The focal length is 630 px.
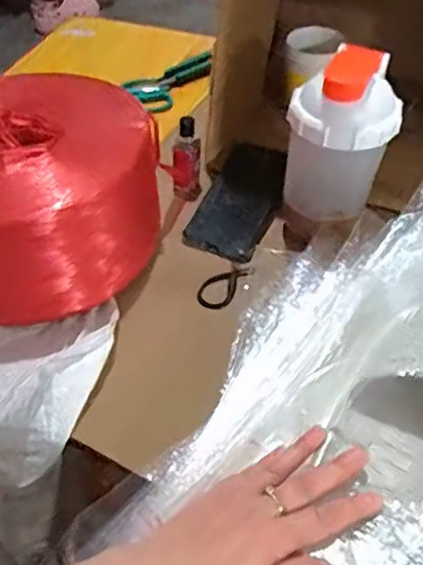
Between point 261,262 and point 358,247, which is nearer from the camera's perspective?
point 358,247

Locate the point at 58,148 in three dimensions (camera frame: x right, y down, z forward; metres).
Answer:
(-0.142, -0.124, 0.572)

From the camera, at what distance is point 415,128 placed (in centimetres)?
71.8

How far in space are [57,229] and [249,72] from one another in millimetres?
383

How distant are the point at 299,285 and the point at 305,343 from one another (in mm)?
75

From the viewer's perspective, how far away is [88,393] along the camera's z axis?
1.760 feet

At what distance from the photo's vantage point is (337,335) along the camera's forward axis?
0.530m

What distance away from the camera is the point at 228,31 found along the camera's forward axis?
0.654 metres

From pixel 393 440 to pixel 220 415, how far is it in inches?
5.22

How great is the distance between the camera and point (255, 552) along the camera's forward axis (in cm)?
41.0

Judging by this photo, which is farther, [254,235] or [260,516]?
[254,235]

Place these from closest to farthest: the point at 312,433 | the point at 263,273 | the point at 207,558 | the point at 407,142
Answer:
the point at 207,558 < the point at 312,433 < the point at 263,273 < the point at 407,142

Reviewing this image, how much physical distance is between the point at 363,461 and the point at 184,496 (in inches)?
5.20

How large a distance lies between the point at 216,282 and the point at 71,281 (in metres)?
0.153

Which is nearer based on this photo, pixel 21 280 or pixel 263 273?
pixel 21 280

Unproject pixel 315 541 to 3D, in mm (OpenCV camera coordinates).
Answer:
(69, 174, 425)

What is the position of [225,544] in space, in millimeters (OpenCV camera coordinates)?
(9, 172, 409)

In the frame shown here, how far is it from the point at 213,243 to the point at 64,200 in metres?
0.201

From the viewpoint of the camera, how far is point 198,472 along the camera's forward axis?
47.7cm

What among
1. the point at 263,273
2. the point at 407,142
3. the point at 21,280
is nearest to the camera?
the point at 21,280

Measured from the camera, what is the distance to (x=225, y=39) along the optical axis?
673mm

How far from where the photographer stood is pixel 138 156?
0.570m

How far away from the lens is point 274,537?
1.369 feet
